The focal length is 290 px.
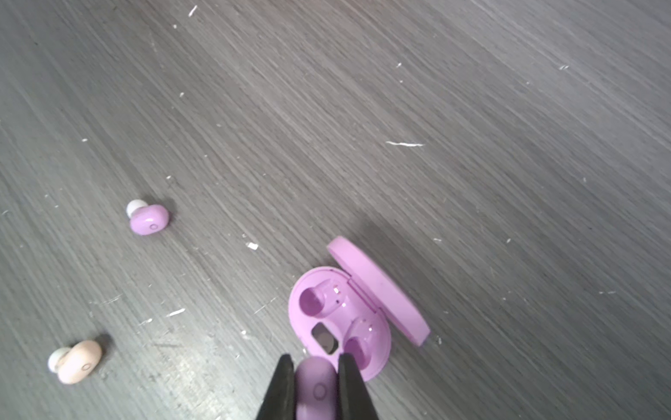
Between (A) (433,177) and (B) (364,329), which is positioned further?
(A) (433,177)

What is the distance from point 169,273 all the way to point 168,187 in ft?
0.17

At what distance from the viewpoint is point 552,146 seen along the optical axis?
7.87 inches

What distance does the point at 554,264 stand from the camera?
0.18 m

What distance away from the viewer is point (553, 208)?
19.1 cm

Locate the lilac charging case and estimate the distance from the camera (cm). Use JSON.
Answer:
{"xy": [347, 318], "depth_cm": 15.2}

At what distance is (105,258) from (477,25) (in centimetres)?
29.9

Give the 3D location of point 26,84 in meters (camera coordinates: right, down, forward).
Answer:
(-0.232, -0.089, 0.199)

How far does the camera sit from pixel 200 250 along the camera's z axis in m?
0.18

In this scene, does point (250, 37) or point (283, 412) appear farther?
point (250, 37)

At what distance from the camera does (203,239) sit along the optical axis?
0.18m

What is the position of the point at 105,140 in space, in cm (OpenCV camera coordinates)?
(-16.2, -4.6, 19.1)

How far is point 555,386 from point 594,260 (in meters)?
0.07

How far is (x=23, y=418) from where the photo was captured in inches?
6.13

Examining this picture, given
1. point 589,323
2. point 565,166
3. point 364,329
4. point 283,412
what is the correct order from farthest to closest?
1. point 565,166
2. point 589,323
3. point 364,329
4. point 283,412

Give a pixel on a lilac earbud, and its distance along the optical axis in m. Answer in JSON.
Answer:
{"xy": [314, 399], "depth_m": 0.073}

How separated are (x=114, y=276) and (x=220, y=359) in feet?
0.28

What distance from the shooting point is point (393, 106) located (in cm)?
20.2

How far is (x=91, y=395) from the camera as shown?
0.16 m
